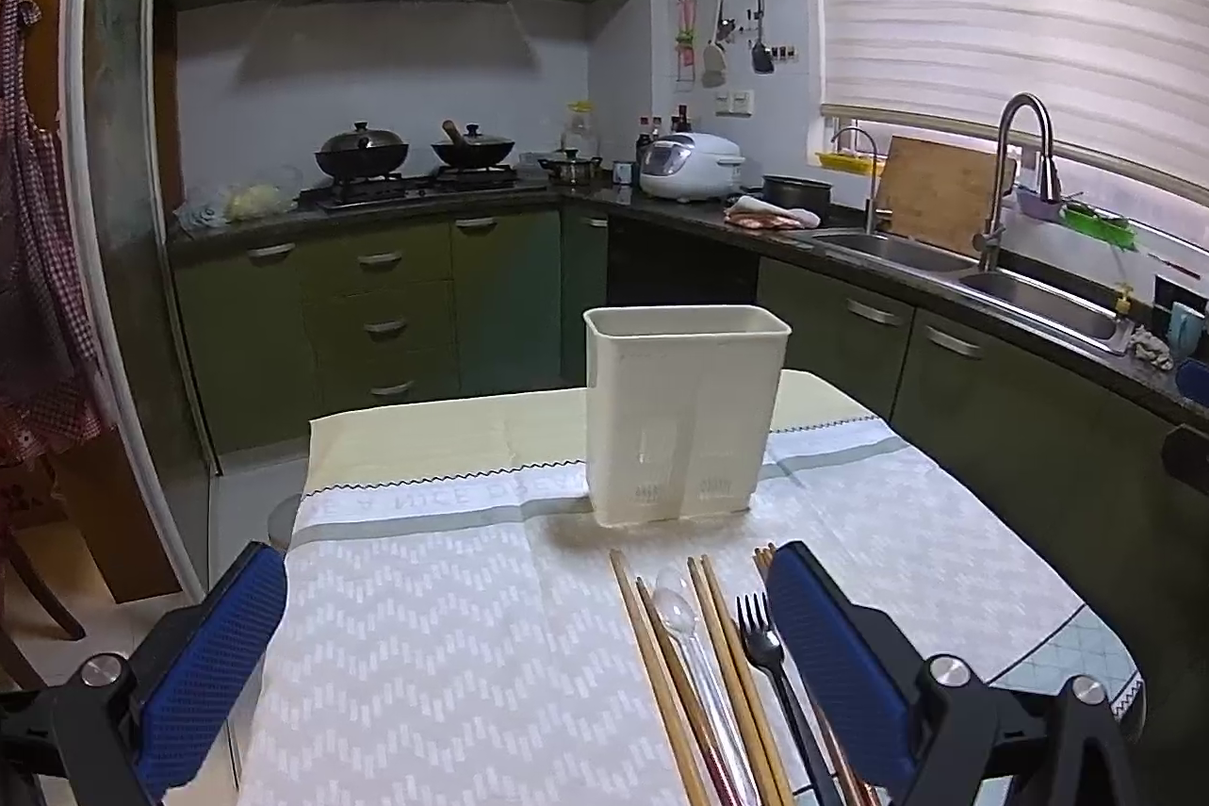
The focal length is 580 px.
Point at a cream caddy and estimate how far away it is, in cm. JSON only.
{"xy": [684, 415], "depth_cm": 40.3}
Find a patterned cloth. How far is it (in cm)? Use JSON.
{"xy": [437, 666], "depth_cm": 32.3}
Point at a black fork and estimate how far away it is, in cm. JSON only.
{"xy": [781, 689], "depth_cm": 28.9}
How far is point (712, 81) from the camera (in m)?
1.834
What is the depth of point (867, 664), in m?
0.070
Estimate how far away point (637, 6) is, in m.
1.941
